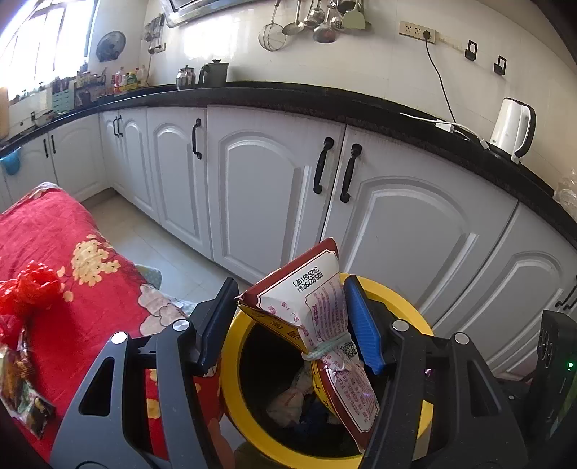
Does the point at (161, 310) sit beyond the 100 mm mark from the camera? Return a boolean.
true
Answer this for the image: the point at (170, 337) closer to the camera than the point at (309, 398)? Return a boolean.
true
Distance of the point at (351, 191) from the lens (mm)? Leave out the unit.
443
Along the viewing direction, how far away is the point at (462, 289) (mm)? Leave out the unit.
392
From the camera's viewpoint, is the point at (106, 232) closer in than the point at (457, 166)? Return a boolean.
false
